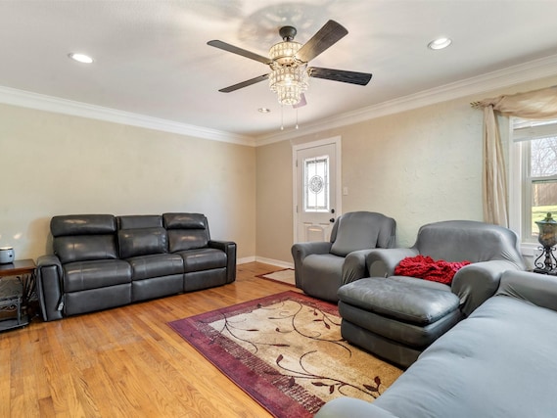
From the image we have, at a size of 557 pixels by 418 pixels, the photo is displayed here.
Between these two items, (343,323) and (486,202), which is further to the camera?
(486,202)

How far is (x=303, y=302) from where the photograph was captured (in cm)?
324

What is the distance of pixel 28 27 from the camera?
2.15m

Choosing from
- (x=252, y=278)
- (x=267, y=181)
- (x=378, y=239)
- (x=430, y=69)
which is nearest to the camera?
(x=430, y=69)

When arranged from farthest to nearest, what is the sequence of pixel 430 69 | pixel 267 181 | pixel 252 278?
1. pixel 267 181
2. pixel 252 278
3. pixel 430 69

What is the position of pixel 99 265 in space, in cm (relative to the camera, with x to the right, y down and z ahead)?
(-196, 62, 318)

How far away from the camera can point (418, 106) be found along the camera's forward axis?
11.0 feet

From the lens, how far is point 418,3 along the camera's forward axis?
1.80 m

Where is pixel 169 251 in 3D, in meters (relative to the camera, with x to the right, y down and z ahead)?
(-1.53, 0.59, 4.05)

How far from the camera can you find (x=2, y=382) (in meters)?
1.89

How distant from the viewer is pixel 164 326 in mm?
2715

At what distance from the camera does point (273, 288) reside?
3.84 meters

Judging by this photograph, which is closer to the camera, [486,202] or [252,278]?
[486,202]

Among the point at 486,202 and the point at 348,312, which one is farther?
the point at 486,202

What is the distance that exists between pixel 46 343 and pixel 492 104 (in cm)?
465

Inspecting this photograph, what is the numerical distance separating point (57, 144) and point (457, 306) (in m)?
4.67

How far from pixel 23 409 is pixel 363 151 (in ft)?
13.1

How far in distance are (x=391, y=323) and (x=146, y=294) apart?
9.18 ft

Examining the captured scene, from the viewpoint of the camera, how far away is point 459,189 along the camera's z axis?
10.1ft

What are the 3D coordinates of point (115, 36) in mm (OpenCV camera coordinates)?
(-1262, -1335, 2238)

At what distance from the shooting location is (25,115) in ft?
11.4

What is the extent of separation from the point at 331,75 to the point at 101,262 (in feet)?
10.2

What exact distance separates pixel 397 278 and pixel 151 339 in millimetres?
2190
